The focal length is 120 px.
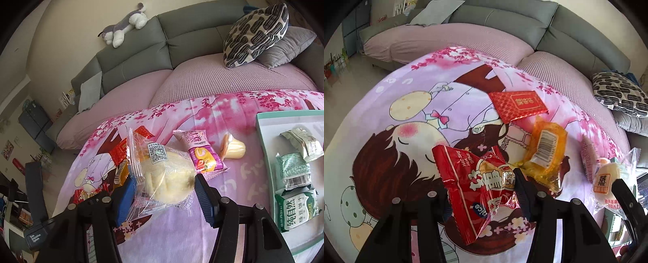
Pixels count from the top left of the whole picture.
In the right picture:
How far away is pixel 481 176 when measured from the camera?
8.5cm

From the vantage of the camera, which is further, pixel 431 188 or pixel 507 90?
pixel 507 90

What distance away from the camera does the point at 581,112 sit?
0.279 m

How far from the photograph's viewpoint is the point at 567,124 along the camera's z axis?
0.231 m

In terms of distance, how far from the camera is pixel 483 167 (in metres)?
0.089

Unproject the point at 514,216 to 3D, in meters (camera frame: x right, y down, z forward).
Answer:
(0.035, 0.094, 0.128)

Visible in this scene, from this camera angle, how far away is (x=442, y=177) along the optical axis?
3.06 inches

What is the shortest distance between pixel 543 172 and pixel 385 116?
0.232 m

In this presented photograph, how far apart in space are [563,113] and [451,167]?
27.5 centimetres

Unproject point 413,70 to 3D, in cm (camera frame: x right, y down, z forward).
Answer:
(-15.2, -14.5, 19.9)

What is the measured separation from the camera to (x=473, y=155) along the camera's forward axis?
0.095 m

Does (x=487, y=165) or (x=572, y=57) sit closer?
(x=487, y=165)

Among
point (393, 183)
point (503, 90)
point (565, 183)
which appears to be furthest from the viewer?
point (503, 90)

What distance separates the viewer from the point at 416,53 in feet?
1.375

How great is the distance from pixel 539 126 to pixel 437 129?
5.55 inches

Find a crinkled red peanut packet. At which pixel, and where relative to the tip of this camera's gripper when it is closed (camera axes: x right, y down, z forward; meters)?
(484, 190), offset (0.000, 0.001, -0.049)

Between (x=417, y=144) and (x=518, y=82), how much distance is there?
0.240m

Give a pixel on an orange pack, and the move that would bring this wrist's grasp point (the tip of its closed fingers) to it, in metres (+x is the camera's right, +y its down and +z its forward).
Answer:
(544, 156), offset (0.068, -0.015, 0.000)

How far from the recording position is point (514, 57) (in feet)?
1.377
